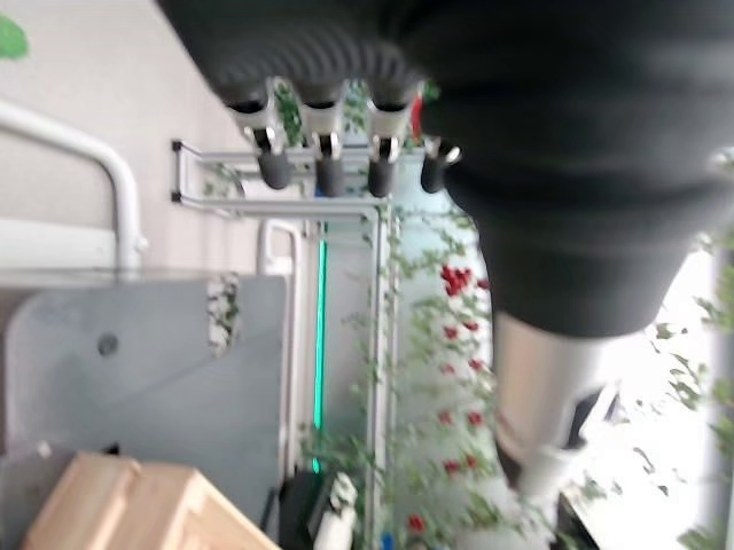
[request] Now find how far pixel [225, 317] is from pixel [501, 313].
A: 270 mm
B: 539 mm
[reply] B
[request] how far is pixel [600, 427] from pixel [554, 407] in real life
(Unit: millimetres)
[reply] 17 mm
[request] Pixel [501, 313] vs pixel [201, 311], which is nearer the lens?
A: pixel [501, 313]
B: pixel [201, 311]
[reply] A
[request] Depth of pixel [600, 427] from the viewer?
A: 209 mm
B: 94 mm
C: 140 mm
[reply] B
